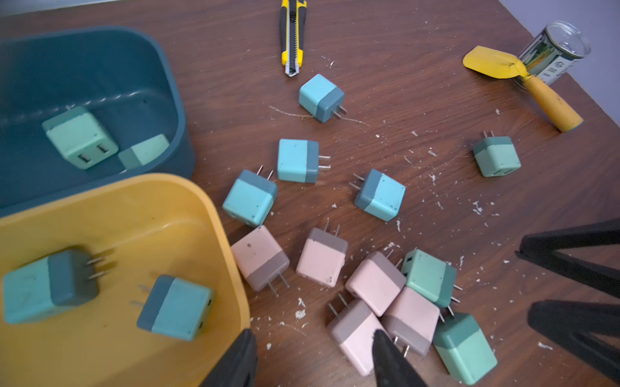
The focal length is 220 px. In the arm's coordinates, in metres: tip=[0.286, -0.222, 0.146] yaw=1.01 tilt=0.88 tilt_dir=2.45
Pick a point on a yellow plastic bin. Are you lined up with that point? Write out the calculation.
Yellow plastic bin: at (199, 194)
Where the gripper would land, going straight down: (290, 320)
Error right in the image ≈ -0.079 m
Error up in the image ≈ 0.087 m
Image right, in the arm's axes = (cos(yaw), sin(yaw)) = (cos(1.01), sin(1.01)) = (0.532, 0.847)
Image up, in the arm's axes = (-sin(yaw), cos(yaw)) = (-0.847, 0.532)
Move = error right · image right + error up · image up = -0.079 · (0.532, 0.847) + 0.087 · (-0.847, 0.532) = (-0.116, -0.021) m
Goal = tip + move = (0.286, -0.222) + (-0.116, -0.021) = (0.170, -0.243) m
Distance to move = √((-0.116)² + (-0.021)²) = 0.118 m
Lined up (within 0.02 m)? 0.118 ≥ 0.02, so no
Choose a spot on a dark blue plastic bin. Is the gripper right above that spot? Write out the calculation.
Dark blue plastic bin: at (100, 67)
Where the gripper would land, going straight down: (290, 320)
Error right in the image ≈ -0.213 m
Error up in the image ≈ 0.234 m
Image right, in the arm's axes = (cos(yaw), sin(yaw)) = (cos(1.01), sin(1.01)) = (0.532, 0.847)
Image up, in the arm's axes = (-sin(yaw), cos(yaw)) = (-0.847, 0.532)
Move = error right · image right + error up · image up = -0.213 · (0.532, 0.847) + 0.234 · (-0.847, 0.532) = (-0.312, -0.056) m
Goal = tip + move = (0.286, -0.222) + (-0.312, -0.056) = (-0.026, -0.278) m
Distance to move = √((-0.312)² + (-0.056)²) = 0.317 m
Lined up (within 0.02 m)? 0.317 ≥ 0.02, so no
